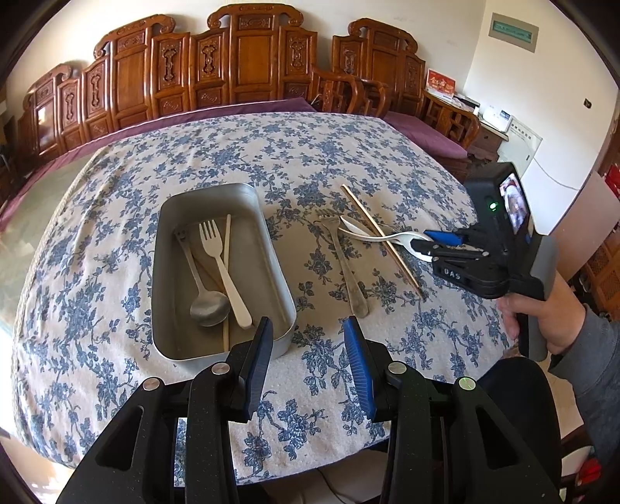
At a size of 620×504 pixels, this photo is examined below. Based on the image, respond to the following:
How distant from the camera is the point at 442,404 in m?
0.062

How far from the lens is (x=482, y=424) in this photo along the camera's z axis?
0.048 m

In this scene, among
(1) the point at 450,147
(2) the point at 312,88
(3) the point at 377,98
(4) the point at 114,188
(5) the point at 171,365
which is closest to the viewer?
(5) the point at 171,365

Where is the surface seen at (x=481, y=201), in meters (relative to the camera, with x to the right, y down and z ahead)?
(0.137, -0.049, 0.149)

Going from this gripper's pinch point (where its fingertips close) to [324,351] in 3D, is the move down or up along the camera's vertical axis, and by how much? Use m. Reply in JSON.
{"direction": "down", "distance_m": 0.051}

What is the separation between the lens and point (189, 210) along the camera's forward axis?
282 millimetres

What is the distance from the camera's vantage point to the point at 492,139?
1.148m

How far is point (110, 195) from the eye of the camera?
329mm

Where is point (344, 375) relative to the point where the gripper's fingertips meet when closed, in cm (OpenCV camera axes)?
(3.4, 7.2, 7.9)

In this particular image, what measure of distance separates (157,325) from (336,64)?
1530mm

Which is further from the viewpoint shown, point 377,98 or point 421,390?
point 377,98

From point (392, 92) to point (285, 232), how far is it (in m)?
1.520

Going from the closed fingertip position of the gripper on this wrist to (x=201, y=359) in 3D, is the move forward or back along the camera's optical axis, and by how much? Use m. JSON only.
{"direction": "forward", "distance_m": 0.025}

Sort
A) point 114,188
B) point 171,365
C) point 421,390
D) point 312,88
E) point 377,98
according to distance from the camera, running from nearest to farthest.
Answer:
1. point 421,390
2. point 171,365
3. point 114,188
4. point 377,98
5. point 312,88

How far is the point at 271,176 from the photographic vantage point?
39.6cm

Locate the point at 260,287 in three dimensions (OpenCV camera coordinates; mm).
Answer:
(-54, 26, 259)

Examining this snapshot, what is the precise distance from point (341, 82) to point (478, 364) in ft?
3.514

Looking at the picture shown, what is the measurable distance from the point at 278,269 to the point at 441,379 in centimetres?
21.3

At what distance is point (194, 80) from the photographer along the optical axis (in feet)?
2.864

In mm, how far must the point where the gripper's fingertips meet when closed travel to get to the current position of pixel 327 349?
108

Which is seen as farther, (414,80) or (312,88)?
(414,80)

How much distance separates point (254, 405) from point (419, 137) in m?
1.212

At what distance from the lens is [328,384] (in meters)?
0.202

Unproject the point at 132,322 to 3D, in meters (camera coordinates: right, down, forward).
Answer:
(-0.197, 0.065, 0.206)

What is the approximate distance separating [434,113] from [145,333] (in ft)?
5.877

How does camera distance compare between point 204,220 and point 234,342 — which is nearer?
point 234,342

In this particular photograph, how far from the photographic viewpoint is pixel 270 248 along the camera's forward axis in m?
0.239
